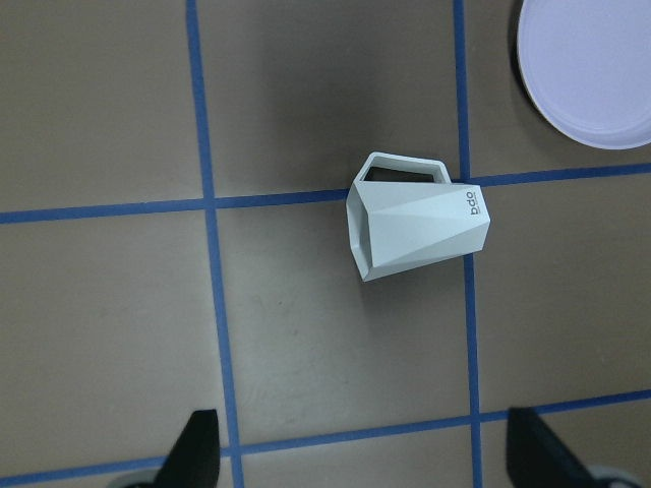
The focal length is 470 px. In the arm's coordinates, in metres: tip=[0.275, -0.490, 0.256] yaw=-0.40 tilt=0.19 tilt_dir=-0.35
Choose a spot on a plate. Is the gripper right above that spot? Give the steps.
Plate: at (584, 50)
Going straight down, the gripper lands at: (285, 282)
Offset right in the picture ≈ 0.283 m
Offset up in the picture ≈ 0.213 m
Picture right, in the arm's axes = (cos(yaw), sin(yaw)) = (cos(-0.40), sin(-0.40)) = (0.921, -0.389)
Picture up, in the arm's axes = (-sin(yaw), cos(yaw)) = (0.389, 0.921)
Move = offset right · picture right + offset up · picture up = 0.283 · (0.921, -0.389) + 0.213 · (0.389, 0.921) = (0.344, 0.086) m
New position = tip + move = (0.275, -0.490) + (0.344, 0.086) = (0.619, -0.404) m
Distance to move = √(0.344² + 0.086²) = 0.355 m
Lined up (within 0.02 m)? 0.355 ≥ 0.02, so no
